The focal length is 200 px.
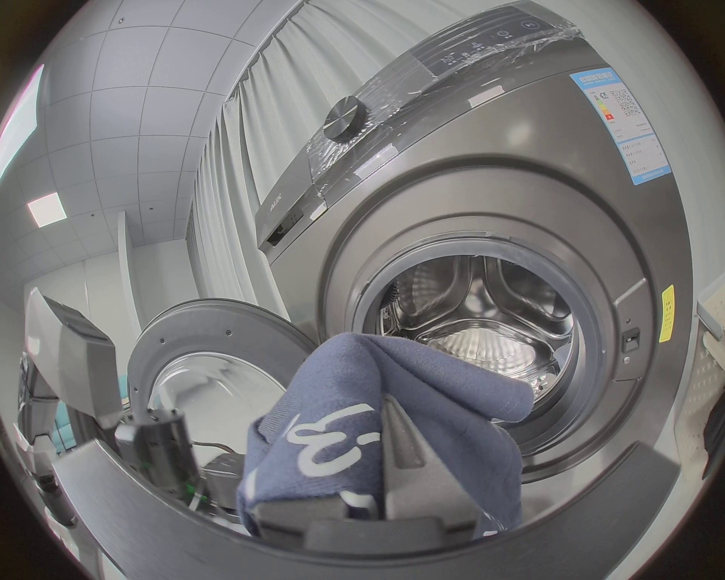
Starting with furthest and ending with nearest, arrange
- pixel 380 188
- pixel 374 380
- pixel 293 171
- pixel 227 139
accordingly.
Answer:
1. pixel 227 139
2. pixel 293 171
3. pixel 380 188
4. pixel 374 380

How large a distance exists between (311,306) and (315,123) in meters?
1.03

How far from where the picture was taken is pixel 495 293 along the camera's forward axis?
40.6 cm

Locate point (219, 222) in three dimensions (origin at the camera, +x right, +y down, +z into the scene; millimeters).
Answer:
(-1284, -606, 1468)

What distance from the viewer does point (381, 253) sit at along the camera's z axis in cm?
23.8

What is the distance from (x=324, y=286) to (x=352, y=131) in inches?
8.57

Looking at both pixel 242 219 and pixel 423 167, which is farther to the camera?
pixel 242 219

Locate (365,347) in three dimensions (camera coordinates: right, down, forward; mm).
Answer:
(1, 28, 94)

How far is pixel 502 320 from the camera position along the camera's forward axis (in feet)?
1.35

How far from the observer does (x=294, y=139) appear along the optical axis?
36.56 inches

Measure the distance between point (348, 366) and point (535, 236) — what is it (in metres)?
0.19

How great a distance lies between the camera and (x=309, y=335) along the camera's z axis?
36.3 cm

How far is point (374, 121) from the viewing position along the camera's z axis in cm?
17.2

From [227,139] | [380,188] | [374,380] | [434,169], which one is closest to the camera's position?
[374,380]

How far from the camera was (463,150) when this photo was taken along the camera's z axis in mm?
144

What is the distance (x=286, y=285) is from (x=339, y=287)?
0.431 ft

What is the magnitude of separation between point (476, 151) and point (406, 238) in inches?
4.45

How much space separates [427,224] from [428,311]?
38.3 centimetres

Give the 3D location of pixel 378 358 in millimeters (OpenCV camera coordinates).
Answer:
(8, 34, 95)

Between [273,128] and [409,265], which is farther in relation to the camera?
[273,128]

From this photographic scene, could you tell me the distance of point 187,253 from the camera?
3177 mm

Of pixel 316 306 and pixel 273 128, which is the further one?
pixel 273 128

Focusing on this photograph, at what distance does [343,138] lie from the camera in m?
0.19
